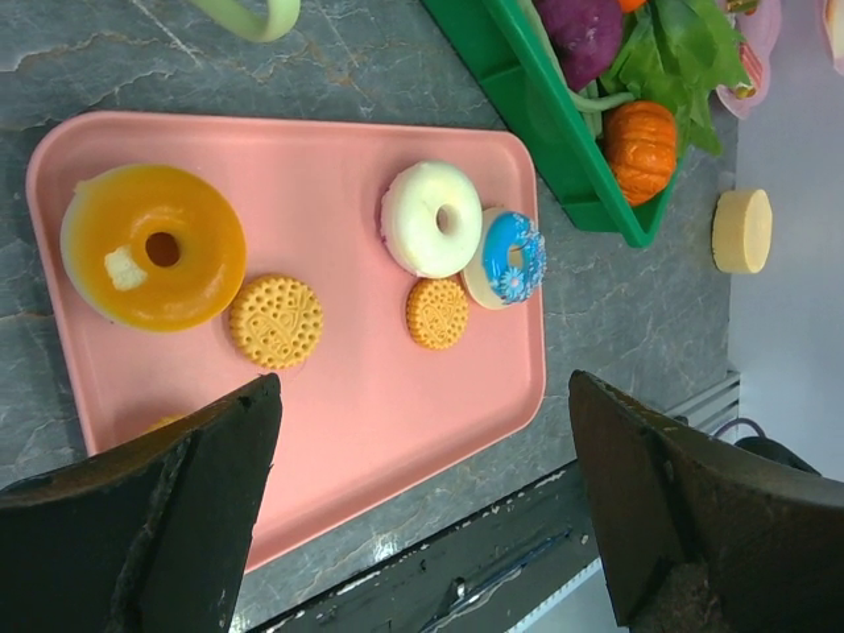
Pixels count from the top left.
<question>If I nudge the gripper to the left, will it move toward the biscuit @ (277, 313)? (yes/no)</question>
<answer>Yes</answer>
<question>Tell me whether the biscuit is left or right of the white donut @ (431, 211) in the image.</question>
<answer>left</answer>
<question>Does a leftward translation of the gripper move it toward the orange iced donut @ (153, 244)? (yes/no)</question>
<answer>Yes</answer>
